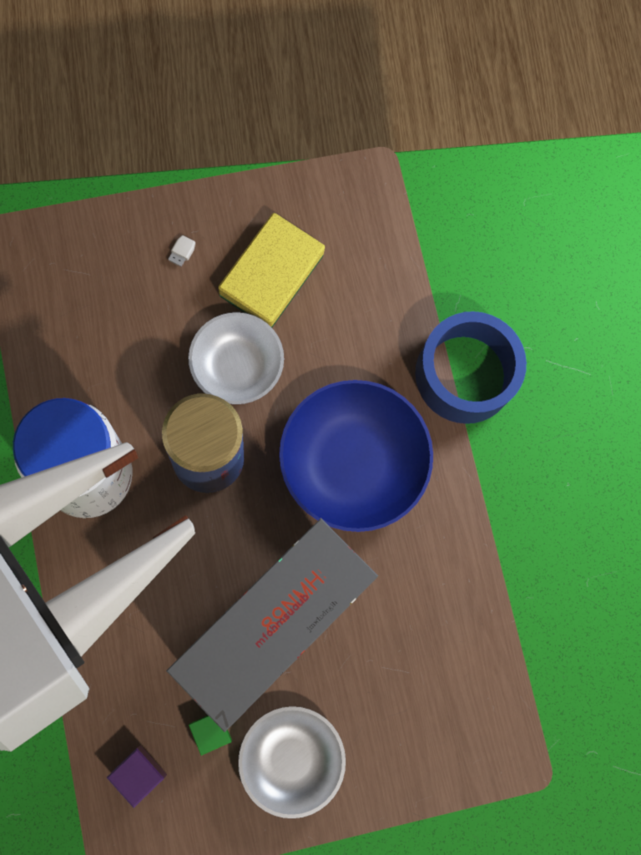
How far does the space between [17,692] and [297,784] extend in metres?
0.42

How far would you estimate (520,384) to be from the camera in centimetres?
98.3

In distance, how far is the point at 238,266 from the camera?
1.01m

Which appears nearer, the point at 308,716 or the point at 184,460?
the point at 184,460

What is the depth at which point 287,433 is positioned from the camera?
0.98m

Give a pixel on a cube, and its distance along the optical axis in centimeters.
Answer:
(209,735), 92.1 centimeters

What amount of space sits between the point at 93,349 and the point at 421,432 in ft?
1.05

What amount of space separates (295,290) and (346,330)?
0.06 meters

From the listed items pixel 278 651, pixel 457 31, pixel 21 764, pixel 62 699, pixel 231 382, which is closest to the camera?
pixel 62 699

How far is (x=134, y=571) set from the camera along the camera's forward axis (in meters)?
0.63

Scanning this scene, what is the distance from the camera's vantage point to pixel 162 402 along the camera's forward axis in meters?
1.01

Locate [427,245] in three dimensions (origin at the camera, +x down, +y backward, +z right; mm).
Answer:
(-179, -1058, 105)

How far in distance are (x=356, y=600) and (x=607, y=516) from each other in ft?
0.82

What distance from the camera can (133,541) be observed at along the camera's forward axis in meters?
0.98

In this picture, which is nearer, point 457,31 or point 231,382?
point 231,382

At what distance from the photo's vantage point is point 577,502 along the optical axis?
101.2 centimetres

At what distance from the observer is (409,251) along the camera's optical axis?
1.05 metres

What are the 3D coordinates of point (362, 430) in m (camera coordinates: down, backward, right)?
(0.003, -1.010, 0.040)
